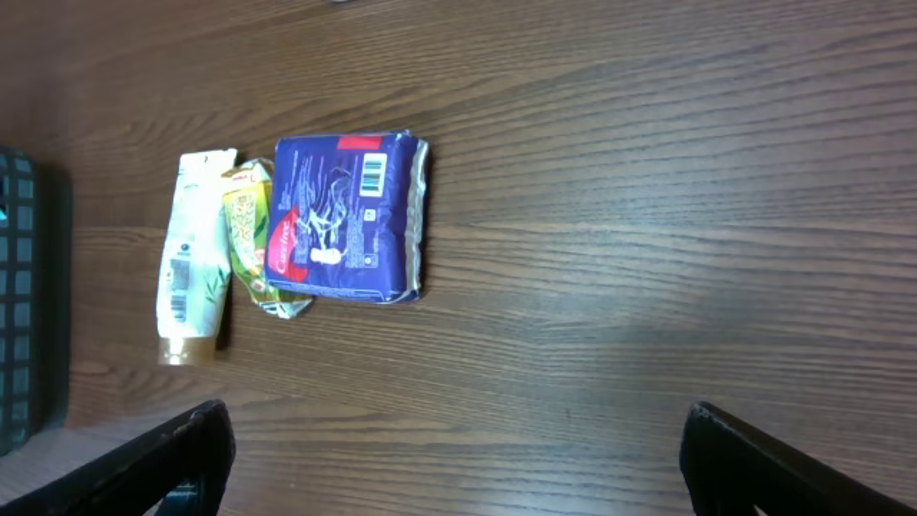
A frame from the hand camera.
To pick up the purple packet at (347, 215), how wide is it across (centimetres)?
12.7 centimetres

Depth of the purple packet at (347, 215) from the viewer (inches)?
14.0 inches

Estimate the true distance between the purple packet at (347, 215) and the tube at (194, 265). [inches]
7.6 inches

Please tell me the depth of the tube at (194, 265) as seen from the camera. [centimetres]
44.4 centimetres

